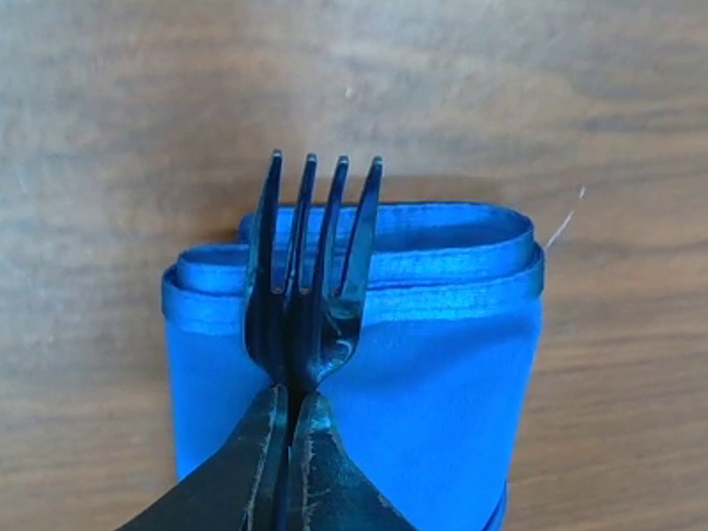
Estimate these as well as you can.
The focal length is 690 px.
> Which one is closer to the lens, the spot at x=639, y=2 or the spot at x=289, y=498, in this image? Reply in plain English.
Of the spot at x=639, y=2 and the spot at x=289, y=498, the shallower in depth is the spot at x=289, y=498.
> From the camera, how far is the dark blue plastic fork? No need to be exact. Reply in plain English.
The camera is separated from the dark blue plastic fork by 15cm.
